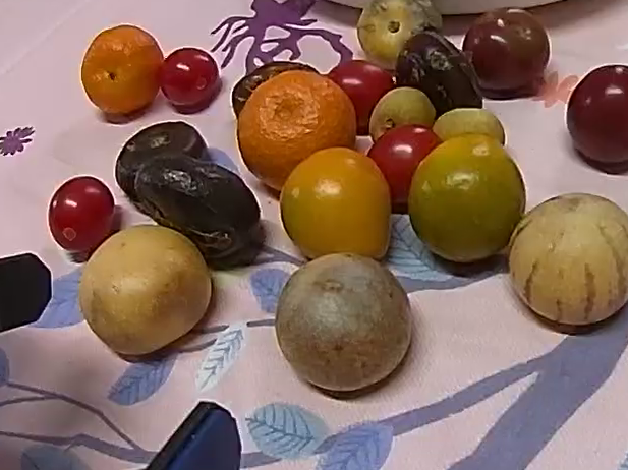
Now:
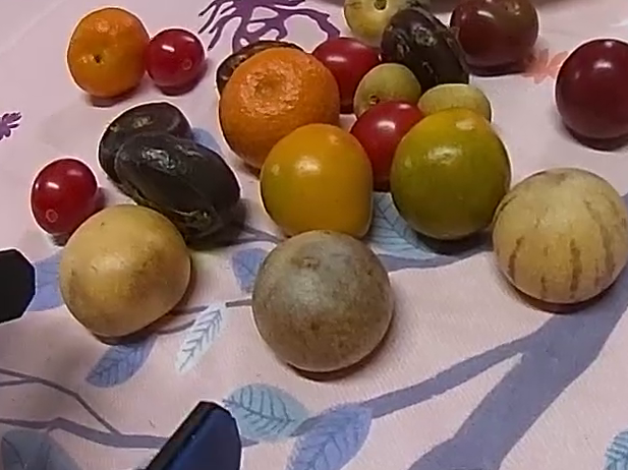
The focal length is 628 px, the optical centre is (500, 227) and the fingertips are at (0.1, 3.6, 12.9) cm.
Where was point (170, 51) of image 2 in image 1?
[185, 70]
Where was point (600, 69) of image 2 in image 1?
[610, 95]
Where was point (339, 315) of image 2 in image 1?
[361, 337]
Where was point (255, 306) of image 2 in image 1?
[278, 327]
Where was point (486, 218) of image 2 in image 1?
[501, 241]
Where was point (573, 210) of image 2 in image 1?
[587, 234]
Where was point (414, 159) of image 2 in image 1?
[433, 184]
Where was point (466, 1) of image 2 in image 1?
[478, 25]
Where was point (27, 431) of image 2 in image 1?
[49, 447]
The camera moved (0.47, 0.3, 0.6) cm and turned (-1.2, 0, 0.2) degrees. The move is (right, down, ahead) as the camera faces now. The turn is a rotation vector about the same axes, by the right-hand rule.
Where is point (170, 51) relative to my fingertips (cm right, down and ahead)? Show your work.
Match in image 1: (185, 70)
Lens distortion: too large to triangulate
Depth ≈ 26.1 cm
Right of the camera ≈ -15.8 cm
Down from the camera ≈ -8.4 cm
Offset = (right, down, depth) − fingertips = (-15.8, -8.4, 26.1) − (0.1, 3.6, 12.9) = (-15.9, -12.0, 13.2) cm
Would closing now pinch that exact spot? no
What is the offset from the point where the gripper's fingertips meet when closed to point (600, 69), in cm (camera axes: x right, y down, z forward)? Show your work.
Match in image 1: (610, 95)
Lens distortion: small
With the camera's turn undone = (610, 95) rotated by (1.2, 0, -0.2) degrees = (610, 81)
Parallax in y = 81 − 69 = 12 px
Pixels from centre = 81 − 227 = -146 px
Depth = (focal length × move down − pixels from centre × move ahead) ÷ parallax = (628 × 0.3 − (-146) × 0.6) ÷ 12 = (188.4 − (-87.6)) ÷ 12 = 276 ÷ 12 = 23.0 cm
Right of the camera ≈ 3.7 cm
Down from the camera ≈ -6.0 cm
Offset = (right, down, depth) − fingertips = (3.7, -6.0, 23.0) − (0.1, 3.6, 12.9) = (3.6, -9.6, 10.1) cm
Would closing now pinch that exact spot? no
